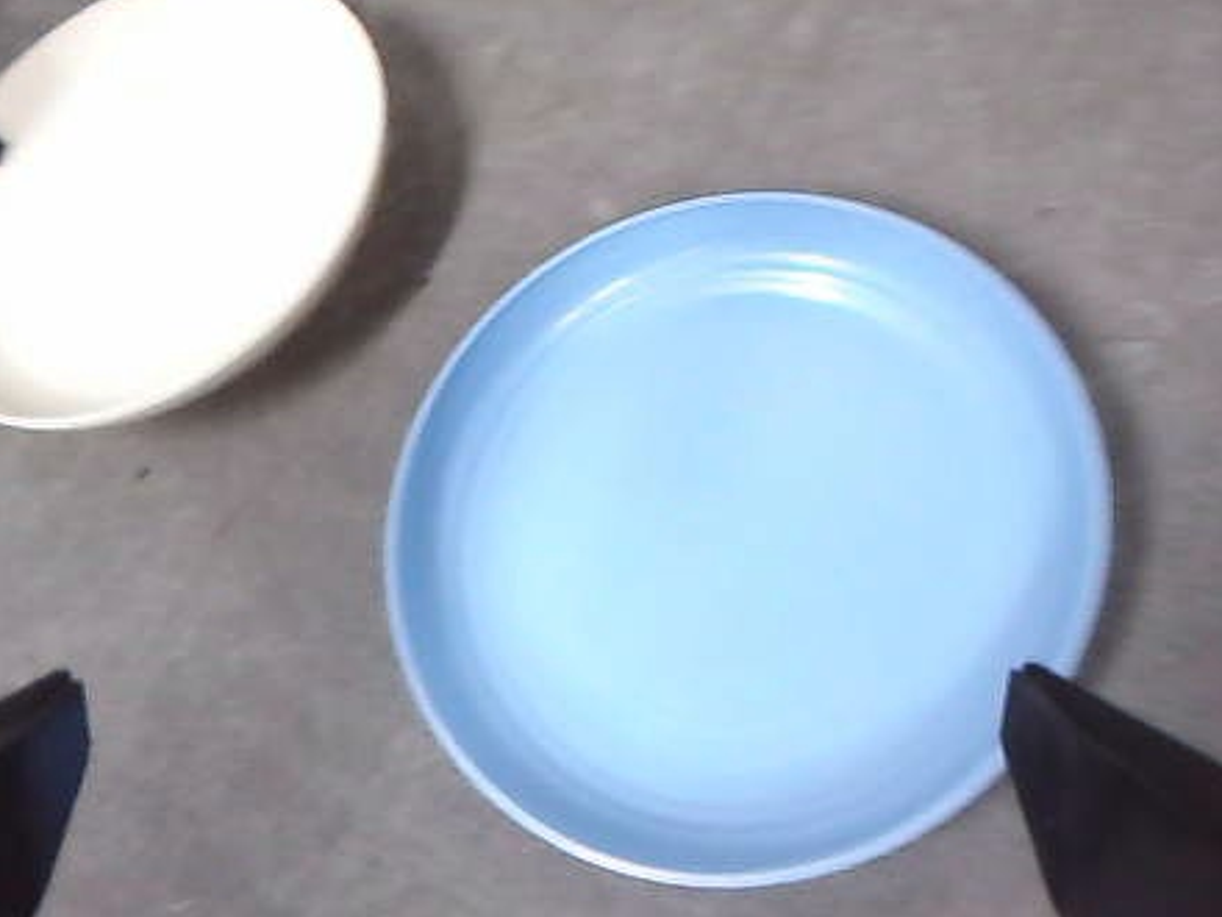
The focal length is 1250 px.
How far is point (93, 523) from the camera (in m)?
0.446
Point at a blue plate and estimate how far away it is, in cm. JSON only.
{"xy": [754, 482], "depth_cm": 36.8}
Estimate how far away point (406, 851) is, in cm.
36.5
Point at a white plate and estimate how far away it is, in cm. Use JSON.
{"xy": [173, 204], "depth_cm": 48.6}
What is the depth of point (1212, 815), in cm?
9.0
